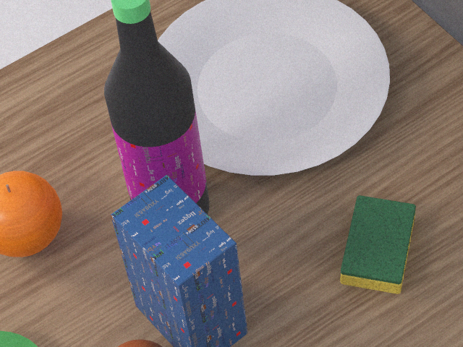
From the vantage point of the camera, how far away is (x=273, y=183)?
1.21m

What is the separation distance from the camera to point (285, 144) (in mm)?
1224

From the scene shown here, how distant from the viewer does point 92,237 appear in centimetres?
118.3

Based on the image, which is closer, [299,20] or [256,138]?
[256,138]

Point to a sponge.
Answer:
[377,244]

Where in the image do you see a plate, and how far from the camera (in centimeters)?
(279, 81), 127.5 centimeters

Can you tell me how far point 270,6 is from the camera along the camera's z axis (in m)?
1.32

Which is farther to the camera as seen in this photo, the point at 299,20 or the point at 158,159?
the point at 299,20

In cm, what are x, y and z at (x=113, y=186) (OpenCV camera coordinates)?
(-11.9, 1.3, 121.6)

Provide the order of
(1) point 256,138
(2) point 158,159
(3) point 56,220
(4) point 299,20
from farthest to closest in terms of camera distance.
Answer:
(4) point 299,20, (1) point 256,138, (3) point 56,220, (2) point 158,159

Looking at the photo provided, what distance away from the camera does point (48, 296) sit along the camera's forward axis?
1.15 m

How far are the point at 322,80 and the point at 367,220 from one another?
0.20m

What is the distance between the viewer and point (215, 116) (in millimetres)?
1254

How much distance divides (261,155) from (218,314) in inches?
8.78

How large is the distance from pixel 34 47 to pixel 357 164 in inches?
45.02

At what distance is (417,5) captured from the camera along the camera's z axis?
4.364ft

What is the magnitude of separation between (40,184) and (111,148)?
4.82 inches

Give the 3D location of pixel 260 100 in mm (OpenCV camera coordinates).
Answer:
(30, -76, 1261)

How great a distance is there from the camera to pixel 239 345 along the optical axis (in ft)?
3.62
